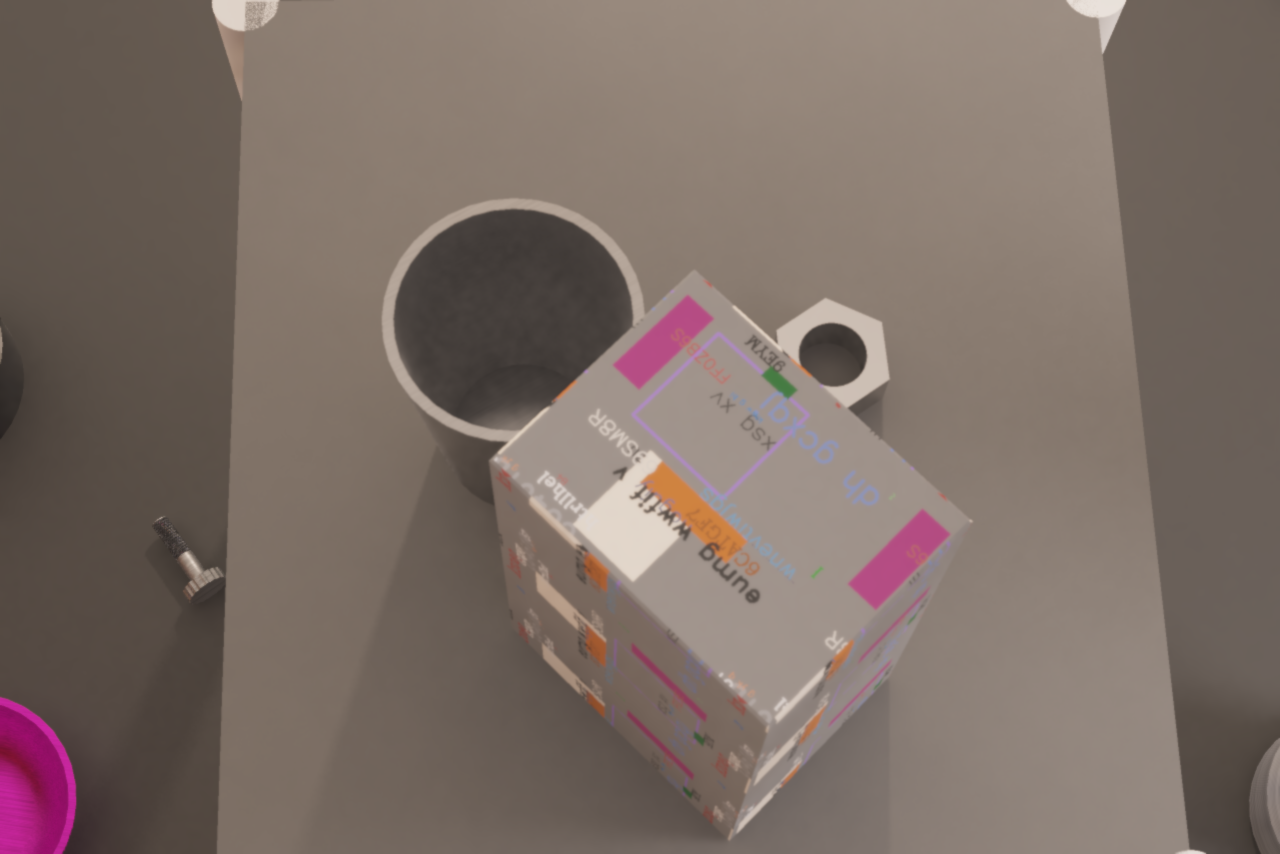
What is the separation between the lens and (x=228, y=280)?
1.03 m

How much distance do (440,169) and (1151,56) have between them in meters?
0.49

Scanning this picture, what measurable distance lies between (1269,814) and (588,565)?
1.668 feet

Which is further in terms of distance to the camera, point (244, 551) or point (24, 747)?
point (24, 747)

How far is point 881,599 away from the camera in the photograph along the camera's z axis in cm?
51.0

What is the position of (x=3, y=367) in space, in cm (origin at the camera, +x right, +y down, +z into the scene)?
(-27.7, -2.6, 98.2)

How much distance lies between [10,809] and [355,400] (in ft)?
1.17

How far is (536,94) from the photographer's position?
725 mm

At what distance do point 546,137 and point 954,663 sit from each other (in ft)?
0.69

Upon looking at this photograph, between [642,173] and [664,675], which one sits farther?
[642,173]

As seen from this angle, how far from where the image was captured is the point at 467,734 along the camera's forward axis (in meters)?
0.66

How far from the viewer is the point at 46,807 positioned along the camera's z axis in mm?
946

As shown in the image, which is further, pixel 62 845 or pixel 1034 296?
pixel 62 845

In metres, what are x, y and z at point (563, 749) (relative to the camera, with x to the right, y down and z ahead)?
(-0.022, 0.094, 0.655)

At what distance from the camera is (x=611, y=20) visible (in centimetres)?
73.5

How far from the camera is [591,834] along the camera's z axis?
2.121 feet

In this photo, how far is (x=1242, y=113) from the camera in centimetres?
107.3
